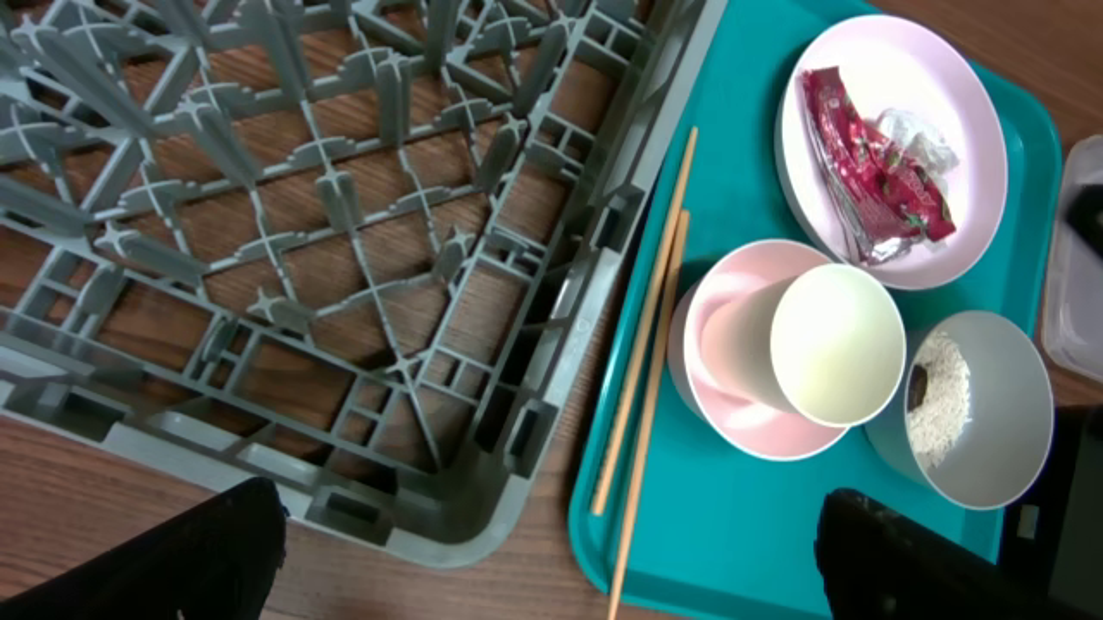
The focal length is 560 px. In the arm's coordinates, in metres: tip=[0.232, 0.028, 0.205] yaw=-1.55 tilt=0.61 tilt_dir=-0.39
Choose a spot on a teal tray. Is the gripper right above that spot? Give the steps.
Teal tray: pixel (721, 565)
Where the gripper would land: (443, 412)
Offset right in the image ≈ 0.167 m
Offset up in the image ≈ -0.093 m
Image right, in the arm's axes = (cos(yaw), sin(yaw)) = (cos(-1.55), sin(-1.55)) = (0.021, -1.000)
Image up, in the arm's axes = (-sin(yaw), cos(yaw)) = (1.000, 0.021)
Move = offset right × image right + offset up × image up = 0.167 × (0.021, -1.000) + (-0.093) × (1.000, 0.021) = (-0.089, -0.169) m
Target = tip + move = (0.232, 0.028) + (-0.089, -0.169) = (0.143, -0.141) m
Length of the move = √((-0.089)² + (-0.169)²) = 0.191 m
Lined up (within 0.02 m)? 0.191 ≥ 0.02, so no
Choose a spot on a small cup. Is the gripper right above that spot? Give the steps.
Small cup: pixel (802, 343)
Where the gripper would land: (443, 412)
Offset right in the image ≈ 0.157 m
Offset up in the image ≈ 0.037 m
Image right, in the arm's axes = (cos(yaw), sin(yaw)) = (cos(-1.55), sin(-1.55)) = (0.021, -1.000)
Image up, in the arm's axes = (-sin(yaw), cos(yaw)) = (1.000, 0.021)
Move = offset right × image right + offset up × image up = 0.157 × (0.021, -1.000) + 0.037 × (1.000, 0.021) = (0.040, -0.156) m
Target = tip + move = (0.232, 0.028) + (0.040, -0.156) = (0.272, -0.128) m
Length of the move = √(0.040² + (-0.156)²) = 0.161 m
Lined up (within 0.02 m)? 0.161 ≥ 0.02, so no
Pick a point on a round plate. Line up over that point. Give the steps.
Round plate: pixel (905, 71)
Where the gripper would land: (443, 412)
Offset right in the image ≈ 0.308 m
Offset up in the image ≈ 0.232 m
Image right, in the arm's axes = (cos(yaw), sin(yaw)) = (cos(-1.55), sin(-1.55)) = (0.021, -1.000)
Image up, in the arm's axes = (-sin(yaw), cos(yaw)) = (1.000, 0.021)
Move = offset right × image right + offset up × image up = 0.308 × (0.021, -1.000) + 0.232 × (1.000, 0.021) = (0.238, -0.303) m
Target = tip + move = (0.232, 0.028) + (0.238, -0.303) = (0.470, -0.275) m
Length of the move = √(0.238² + (-0.303)²) = 0.385 m
Lined up to begin with (within 0.02 m)? 0.385 ≥ 0.02, so no
